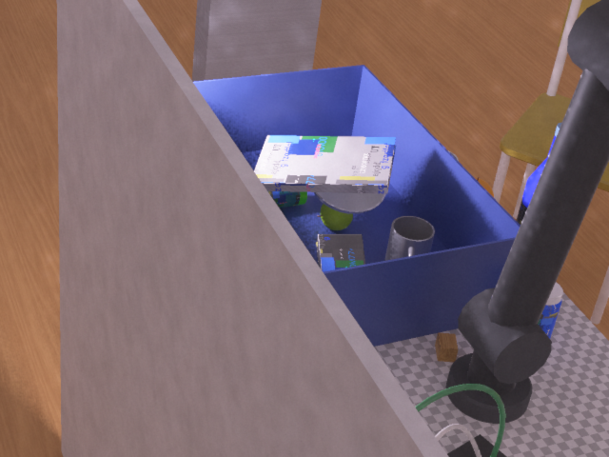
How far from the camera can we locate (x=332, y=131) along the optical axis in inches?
89.31

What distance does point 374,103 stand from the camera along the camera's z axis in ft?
7.167

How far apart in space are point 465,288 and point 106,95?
0.646 m

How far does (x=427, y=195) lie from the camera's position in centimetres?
204.8

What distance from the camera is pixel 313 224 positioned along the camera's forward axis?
2028 millimetres

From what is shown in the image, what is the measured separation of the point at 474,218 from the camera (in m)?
1.914

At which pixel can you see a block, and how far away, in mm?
[446, 347], 1751 mm

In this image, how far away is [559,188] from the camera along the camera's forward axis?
147.2 centimetres

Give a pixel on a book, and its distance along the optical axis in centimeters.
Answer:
(326, 164), 192.6 centimeters

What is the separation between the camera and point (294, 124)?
2.217 meters

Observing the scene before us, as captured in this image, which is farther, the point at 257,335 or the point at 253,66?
the point at 253,66

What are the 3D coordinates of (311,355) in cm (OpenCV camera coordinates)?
(0.7, 12.6, 110.6)

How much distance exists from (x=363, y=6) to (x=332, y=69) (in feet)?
9.382

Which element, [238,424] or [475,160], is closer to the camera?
[238,424]

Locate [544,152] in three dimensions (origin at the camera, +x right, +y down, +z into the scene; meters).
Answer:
(0.673, -0.212, 3.116)

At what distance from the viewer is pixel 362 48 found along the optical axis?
15.075ft

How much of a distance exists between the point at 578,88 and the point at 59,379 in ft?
5.834

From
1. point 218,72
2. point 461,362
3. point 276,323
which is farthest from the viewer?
point 218,72

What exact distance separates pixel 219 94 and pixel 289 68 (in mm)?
1780
